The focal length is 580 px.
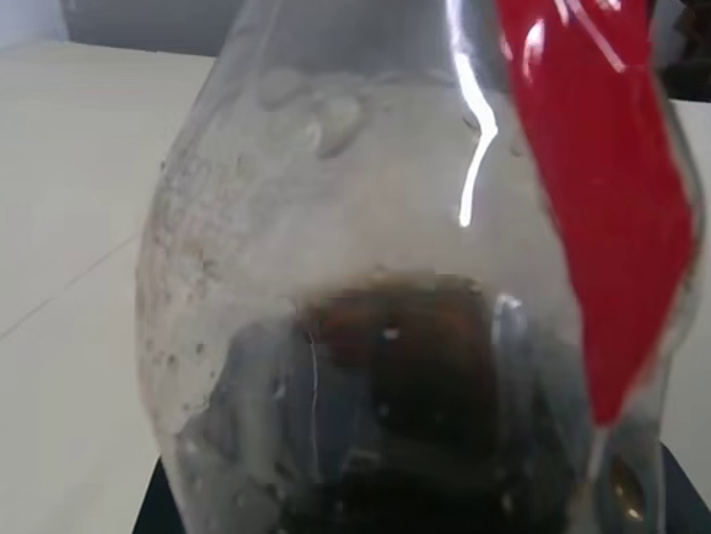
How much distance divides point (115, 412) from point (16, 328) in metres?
0.08

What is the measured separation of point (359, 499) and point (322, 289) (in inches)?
5.98

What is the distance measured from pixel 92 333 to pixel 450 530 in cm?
22.0

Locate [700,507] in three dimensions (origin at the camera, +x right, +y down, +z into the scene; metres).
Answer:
(0.045, 0.031, 0.073)

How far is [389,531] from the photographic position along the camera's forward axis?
0.06m

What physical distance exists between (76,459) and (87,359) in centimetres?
5.1

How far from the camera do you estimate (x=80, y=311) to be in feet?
0.83

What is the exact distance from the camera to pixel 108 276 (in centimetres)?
27.5

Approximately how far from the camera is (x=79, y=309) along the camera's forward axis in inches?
10.02

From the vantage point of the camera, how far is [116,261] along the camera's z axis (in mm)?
285

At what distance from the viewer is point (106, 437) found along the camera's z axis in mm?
195

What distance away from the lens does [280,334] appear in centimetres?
8.9

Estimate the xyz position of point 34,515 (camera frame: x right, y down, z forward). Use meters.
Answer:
(-0.098, 0.076, 0.169)

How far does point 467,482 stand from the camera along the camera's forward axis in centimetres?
6.2

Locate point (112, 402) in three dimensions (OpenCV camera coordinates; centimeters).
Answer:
(-9.0, 5.1, 20.9)

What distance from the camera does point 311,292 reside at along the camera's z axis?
201 millimetres
